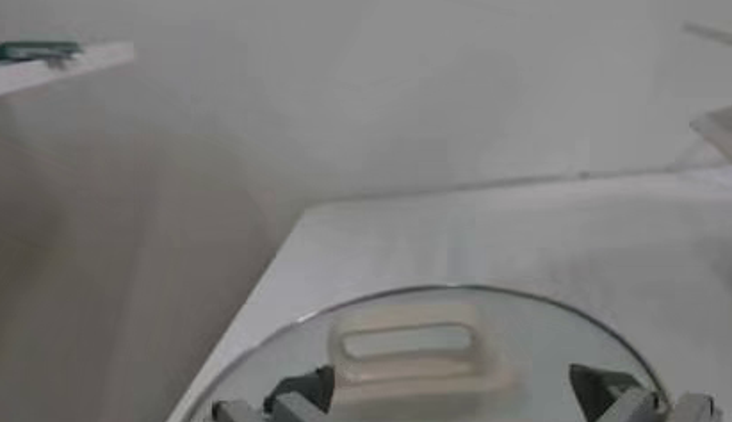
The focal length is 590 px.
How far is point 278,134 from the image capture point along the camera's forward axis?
68.7 centimetres

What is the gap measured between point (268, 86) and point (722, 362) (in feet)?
1.706

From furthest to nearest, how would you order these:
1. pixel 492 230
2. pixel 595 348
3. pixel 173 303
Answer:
pixel 173 303 > pixel 492 230 > pixel 595 348

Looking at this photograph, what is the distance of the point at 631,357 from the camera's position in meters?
0.346

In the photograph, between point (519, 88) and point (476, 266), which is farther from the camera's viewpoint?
point (519, 88)

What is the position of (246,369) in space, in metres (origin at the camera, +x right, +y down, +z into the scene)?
(-0.081, 0.110, 0.408)

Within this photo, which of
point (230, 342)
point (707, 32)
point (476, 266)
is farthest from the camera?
point (476, 266)

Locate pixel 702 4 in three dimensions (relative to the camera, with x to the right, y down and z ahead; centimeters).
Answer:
(34.1, -20.9, 56.7)

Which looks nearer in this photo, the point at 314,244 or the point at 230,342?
the point at 230,342

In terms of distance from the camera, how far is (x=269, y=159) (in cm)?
69.9

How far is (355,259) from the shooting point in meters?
0.551

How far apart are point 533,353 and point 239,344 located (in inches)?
8.56

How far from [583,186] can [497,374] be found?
1.240ft

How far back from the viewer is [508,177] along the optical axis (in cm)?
66.6

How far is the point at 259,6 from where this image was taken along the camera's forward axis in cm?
63.8

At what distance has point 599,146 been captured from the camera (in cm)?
63.7

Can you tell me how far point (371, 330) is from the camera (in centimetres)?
30.8

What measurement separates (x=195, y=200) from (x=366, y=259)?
28.1 cm

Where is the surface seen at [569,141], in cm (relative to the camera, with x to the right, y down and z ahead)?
(22.8, -7.7, 64.0)

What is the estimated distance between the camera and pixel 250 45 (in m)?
0.654

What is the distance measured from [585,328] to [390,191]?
350 mm

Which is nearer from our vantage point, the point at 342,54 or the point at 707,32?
the point at 707,32

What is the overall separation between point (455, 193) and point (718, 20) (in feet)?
1.260
